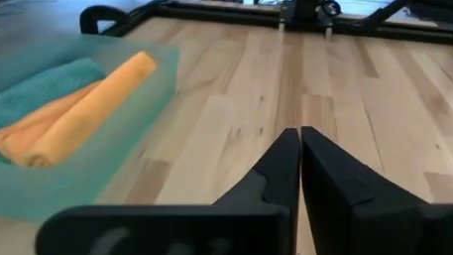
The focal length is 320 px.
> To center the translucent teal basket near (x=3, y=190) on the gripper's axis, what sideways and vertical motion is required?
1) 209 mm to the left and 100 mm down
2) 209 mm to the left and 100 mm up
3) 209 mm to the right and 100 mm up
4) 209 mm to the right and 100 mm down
1) 209 mm to the left and 100 mm down
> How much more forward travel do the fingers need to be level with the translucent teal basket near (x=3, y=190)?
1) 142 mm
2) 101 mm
2) 101 mm
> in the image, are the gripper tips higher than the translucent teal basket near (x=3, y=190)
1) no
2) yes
2) yes
